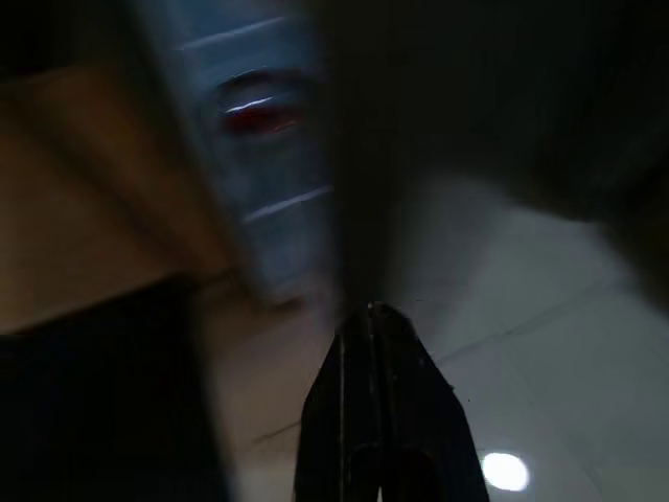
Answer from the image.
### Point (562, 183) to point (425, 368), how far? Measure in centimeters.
about 89.3cm

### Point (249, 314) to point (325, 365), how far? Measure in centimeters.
about 86.4cm

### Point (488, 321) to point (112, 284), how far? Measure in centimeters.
about 83.6cm

